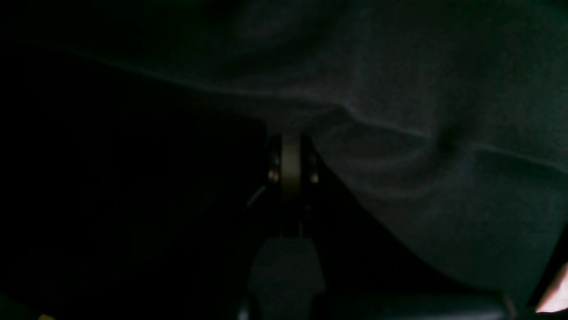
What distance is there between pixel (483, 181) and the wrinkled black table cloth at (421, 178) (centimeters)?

3.8 cm

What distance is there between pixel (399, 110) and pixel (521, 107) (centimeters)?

6.7 cm

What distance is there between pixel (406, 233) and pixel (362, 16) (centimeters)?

12.1 cm

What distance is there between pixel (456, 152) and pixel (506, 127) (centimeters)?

2.9 cm

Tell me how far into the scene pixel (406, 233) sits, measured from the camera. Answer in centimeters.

14.4 cm

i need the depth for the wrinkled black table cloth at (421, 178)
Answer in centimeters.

13.4 cm

